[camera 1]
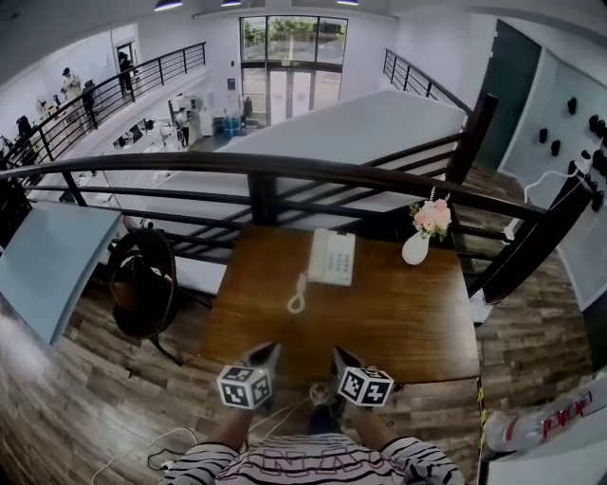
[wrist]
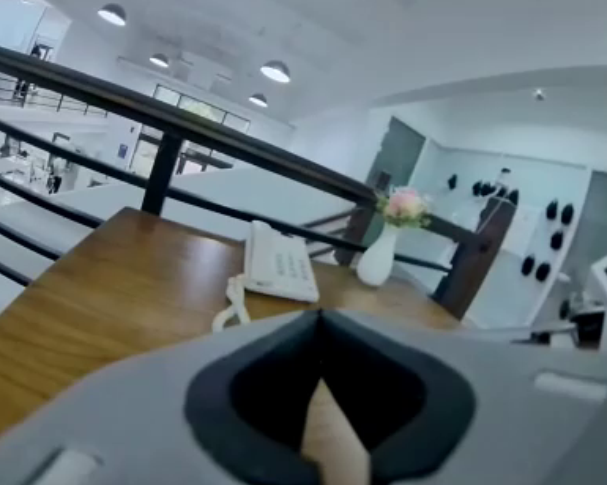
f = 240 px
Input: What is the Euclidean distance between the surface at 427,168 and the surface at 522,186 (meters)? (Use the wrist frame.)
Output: 2.001 m
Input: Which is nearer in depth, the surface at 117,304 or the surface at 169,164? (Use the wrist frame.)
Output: The surface at 117,304
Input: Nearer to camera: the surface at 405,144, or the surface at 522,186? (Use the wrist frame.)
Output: The surface at 522,186
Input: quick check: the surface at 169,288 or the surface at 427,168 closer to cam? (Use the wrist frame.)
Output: The surface at 169,288
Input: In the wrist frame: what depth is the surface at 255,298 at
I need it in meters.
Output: 0.559 m
